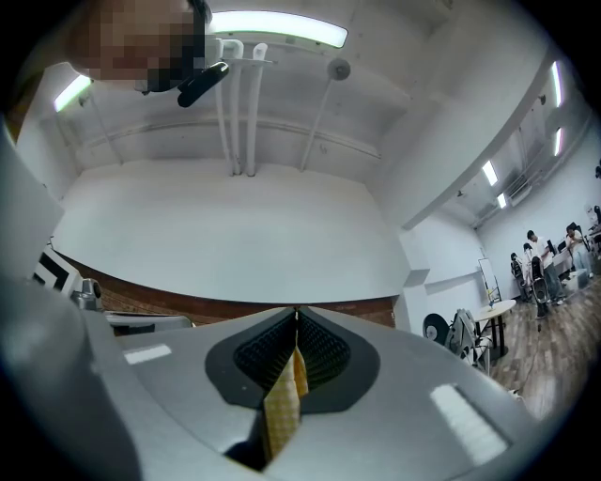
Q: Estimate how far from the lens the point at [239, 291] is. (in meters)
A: 1.0
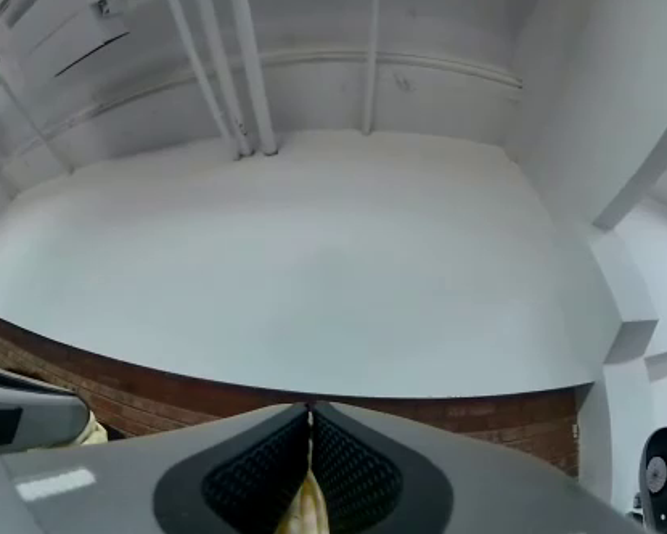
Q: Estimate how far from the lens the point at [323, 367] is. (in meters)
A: 0.8
